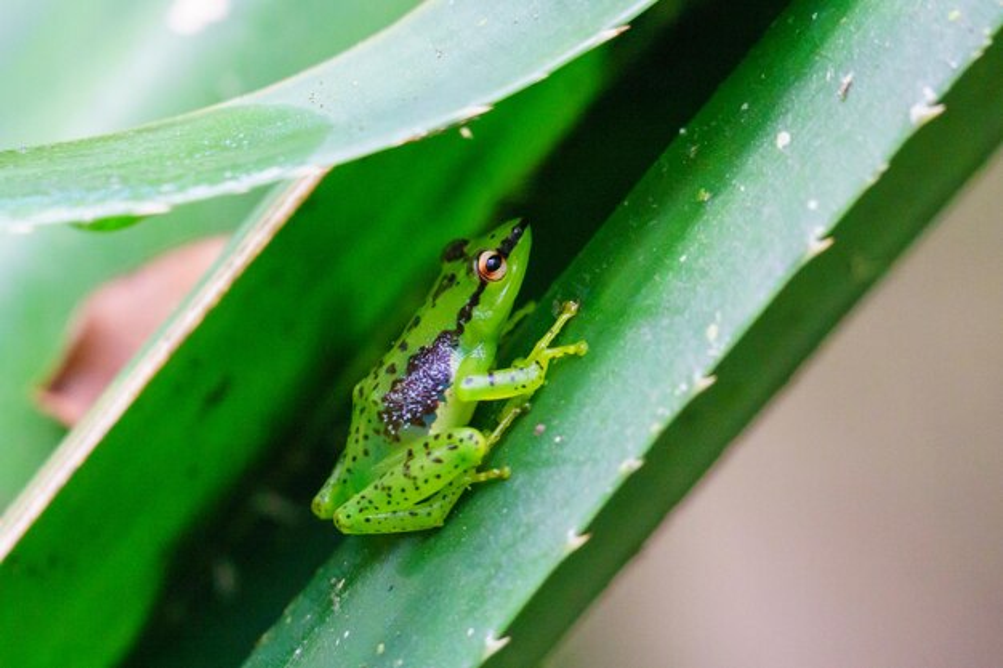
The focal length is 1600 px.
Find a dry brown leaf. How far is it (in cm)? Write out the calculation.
Position in the image: (120, 325)
Opposite edges: (44, 410), (209, 237)
Span in the image = √((209 − 44)² + (410 − 237)²) = 239 px
True span ≈ 1.8 cm
Depth = focal length × true span ÷ span in the image = 1600 × 1.8 ÷ 239 = 12.1 cm
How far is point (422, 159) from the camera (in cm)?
10.1
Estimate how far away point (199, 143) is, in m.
0.082
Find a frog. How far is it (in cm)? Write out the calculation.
Position in the image: (441, 393)
Opposite edges: (361, 531), (531, 233)
Span in the image = √((531 − 361)² + (531 − 233)²) = 343 px
True span ≈ 2.4 cm
Depth = focal length × true span ÷ span in the image = 1600 × 2.4 ÷ 343 = 11.2 cm
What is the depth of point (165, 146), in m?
0.082
